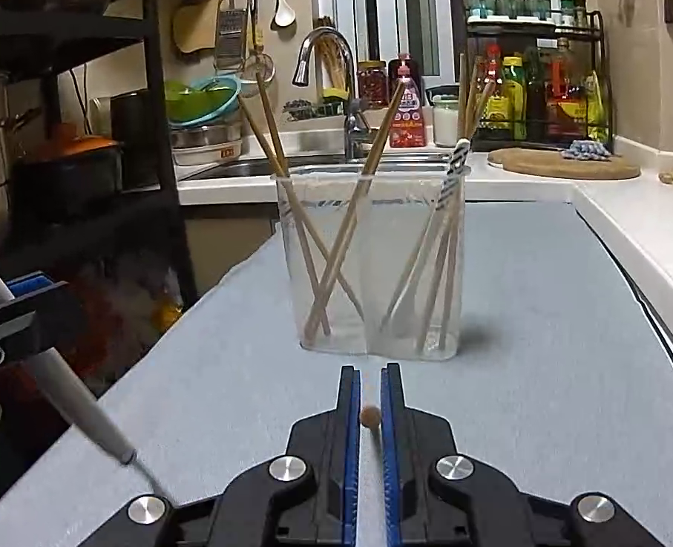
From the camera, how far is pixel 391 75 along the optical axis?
127.7cm

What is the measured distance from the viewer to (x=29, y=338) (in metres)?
0.110

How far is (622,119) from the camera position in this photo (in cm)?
95.0

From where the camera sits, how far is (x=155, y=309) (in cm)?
102.6

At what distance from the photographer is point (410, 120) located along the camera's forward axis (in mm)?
1252

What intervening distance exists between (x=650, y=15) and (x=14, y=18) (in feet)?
3.834

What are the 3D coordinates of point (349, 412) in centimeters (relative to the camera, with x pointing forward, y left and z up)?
(10.1, -0.3, -3.2)

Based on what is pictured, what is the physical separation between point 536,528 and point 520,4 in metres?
1.282

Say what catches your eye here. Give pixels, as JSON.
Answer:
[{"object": "clear container", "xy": [373, 267]}, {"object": "chopstick", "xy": [369, 417]}]

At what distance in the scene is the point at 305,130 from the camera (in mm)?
1411

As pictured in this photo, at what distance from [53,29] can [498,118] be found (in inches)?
40.73

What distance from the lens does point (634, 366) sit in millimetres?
309

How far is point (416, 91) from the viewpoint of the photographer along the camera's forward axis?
123.2 cm

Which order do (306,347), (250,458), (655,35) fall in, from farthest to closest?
1. (655,35)
2. (306,347)
3. (250,458)

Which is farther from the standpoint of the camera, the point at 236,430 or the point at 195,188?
the point at 195,188

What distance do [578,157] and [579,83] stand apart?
1.102 feet

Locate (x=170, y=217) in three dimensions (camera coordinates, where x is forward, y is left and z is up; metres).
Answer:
(0.947, 0.364, 0.120)

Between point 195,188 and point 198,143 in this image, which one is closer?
point 195,188
